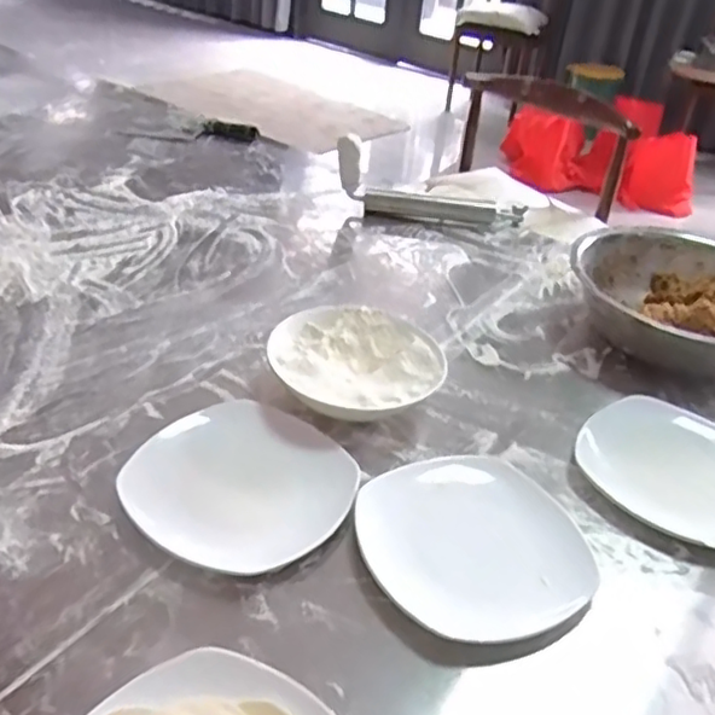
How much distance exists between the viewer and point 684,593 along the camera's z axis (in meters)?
0.582

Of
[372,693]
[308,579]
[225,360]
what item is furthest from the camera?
[225,360]

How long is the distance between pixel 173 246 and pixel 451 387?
427 millimetres

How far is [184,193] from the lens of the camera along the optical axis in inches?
42.98

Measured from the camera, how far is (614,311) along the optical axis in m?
0.815

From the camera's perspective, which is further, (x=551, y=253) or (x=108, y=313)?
(x=551, y=253)

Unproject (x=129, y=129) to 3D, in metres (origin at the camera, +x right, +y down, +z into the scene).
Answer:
(-0.397, -0.397, 1.286)

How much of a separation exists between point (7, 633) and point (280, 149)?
942mm

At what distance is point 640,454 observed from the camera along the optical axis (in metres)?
0.668

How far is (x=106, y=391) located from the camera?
27.79 inches

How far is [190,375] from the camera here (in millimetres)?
737

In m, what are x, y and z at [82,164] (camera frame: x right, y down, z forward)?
(-0.424, -0.297, 1.139)

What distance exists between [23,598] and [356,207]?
0.737 metres

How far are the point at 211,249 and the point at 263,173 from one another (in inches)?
10.77

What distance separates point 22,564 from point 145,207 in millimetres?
627

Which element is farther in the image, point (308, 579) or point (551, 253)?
point (551, 253)

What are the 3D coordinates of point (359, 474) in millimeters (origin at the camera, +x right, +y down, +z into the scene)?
(2, 98, 623)

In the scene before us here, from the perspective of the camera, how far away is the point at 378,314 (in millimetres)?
768

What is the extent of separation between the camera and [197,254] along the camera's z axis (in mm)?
956

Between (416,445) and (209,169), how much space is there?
2.308 ft

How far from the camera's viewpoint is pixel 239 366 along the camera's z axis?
2.481ft

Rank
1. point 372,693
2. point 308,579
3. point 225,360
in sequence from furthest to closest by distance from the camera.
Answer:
point 225,360 > point 308,579 > point 372,693
